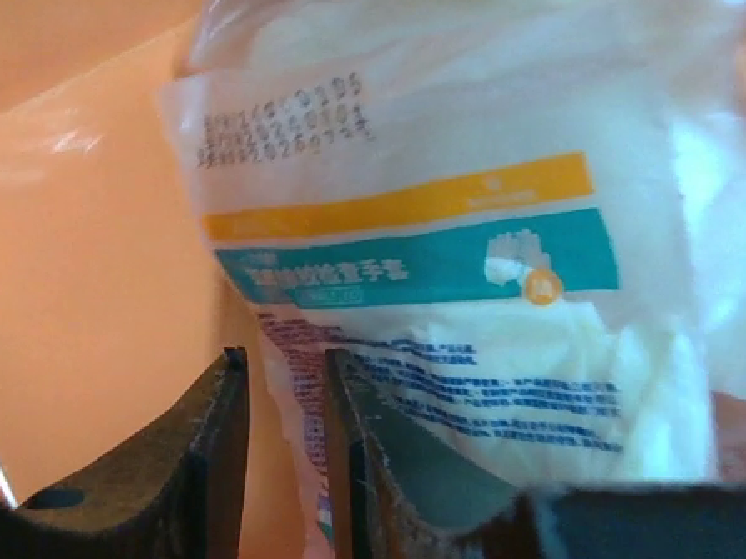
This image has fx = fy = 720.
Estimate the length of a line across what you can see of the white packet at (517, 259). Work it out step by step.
Physical span ≈ 7.5 cm
Edge pixels: (261, 324), (680, 219)
Span in pixels = √((680 − 261)² + (324 − 219)²) = 432 px
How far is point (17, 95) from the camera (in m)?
0.168
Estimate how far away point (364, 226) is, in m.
0.115
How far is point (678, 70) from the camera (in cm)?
10.5
